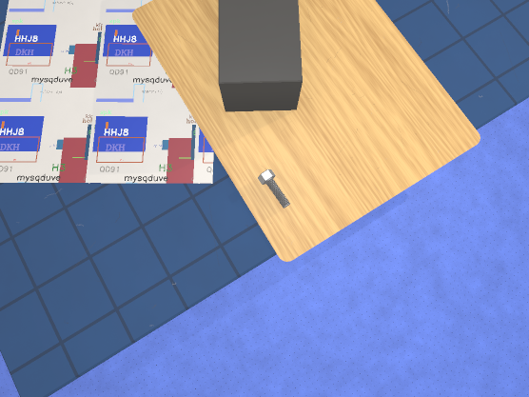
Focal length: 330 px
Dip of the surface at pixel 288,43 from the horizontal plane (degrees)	0
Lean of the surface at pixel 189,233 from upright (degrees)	90
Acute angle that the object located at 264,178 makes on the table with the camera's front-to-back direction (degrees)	35
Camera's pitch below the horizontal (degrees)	78
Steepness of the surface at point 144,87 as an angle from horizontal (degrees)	0
